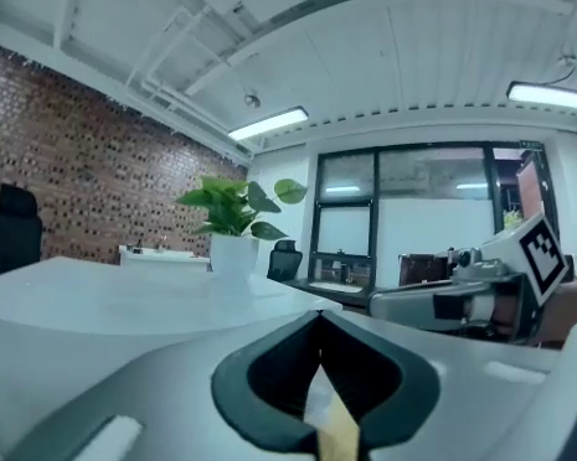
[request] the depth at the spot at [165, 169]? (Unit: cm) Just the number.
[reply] 237.4
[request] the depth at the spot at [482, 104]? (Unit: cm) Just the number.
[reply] 126.4
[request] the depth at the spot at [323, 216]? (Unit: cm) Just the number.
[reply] 286.9
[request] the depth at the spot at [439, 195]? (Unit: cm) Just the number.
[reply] 194.1
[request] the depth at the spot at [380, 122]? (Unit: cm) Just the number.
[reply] 208.9
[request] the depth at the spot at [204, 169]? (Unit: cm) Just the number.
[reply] 287.7
